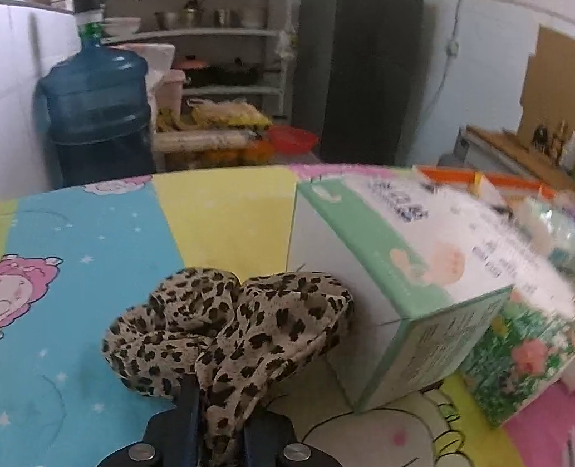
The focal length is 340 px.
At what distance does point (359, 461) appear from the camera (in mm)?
117

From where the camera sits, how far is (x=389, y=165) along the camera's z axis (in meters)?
2.234

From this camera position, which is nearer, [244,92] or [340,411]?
[340,411]

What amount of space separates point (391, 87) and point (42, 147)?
1858mm

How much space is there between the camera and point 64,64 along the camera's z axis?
0.610 m

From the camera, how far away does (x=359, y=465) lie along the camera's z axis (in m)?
0.115

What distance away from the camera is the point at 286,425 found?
0.086 meters

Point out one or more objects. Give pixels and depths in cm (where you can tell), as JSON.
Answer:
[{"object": "cartoon-print tablecloth", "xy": [50, 362], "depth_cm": 12.9}, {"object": "leopard-print cloth", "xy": [229, 327], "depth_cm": 11.4}, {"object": "blue water jug", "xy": [98, 105]}]

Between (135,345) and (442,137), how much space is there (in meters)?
2.231

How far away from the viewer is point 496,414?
0.130 metres

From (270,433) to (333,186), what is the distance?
114 millimetres

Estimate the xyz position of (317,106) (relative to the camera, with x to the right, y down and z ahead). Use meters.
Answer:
(0.197, -0.749, 1.921)

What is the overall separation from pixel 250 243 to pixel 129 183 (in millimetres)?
136

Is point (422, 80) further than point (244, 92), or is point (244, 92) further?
point (422, 80)

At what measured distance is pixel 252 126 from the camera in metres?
1.326

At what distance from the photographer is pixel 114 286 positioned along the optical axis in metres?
0.178

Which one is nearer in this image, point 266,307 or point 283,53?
point 266,307

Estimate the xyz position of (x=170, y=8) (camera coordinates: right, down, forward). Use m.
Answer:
(-0.591, -1.376, 1.636)
